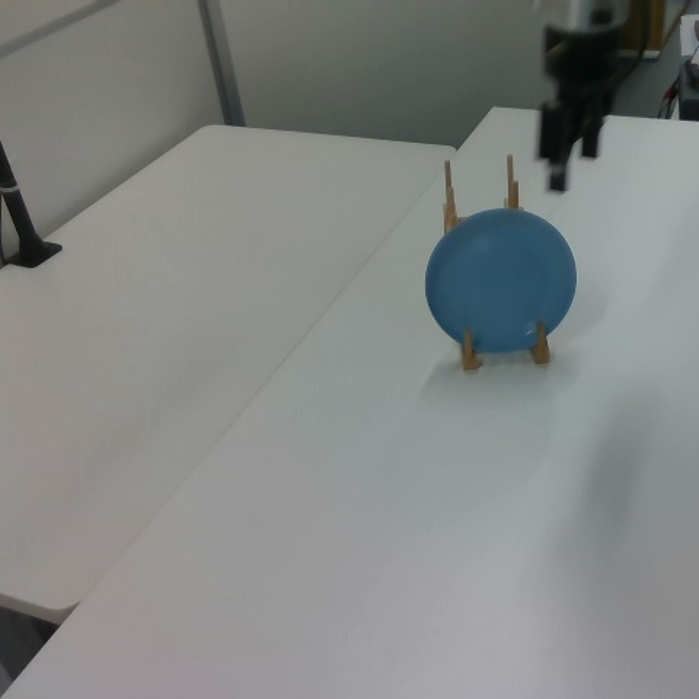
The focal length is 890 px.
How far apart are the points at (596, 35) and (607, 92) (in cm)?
10.7
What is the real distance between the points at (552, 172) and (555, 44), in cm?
12.9
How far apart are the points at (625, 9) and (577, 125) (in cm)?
12.0
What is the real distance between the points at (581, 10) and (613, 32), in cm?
5.5
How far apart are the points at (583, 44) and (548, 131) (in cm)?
8.8
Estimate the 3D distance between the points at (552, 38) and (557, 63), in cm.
2.4
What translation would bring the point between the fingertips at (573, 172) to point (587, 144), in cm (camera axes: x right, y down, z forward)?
2.0, -3.6, 2.1
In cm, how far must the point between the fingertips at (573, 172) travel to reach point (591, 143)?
4.7
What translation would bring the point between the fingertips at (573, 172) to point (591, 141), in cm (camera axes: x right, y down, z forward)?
2.4, -3.8, 1.7
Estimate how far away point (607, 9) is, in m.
0.84
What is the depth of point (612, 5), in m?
0.84
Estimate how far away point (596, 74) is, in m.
0.88
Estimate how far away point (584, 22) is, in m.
0.84
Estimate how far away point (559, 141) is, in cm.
89.2
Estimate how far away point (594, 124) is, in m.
0.99
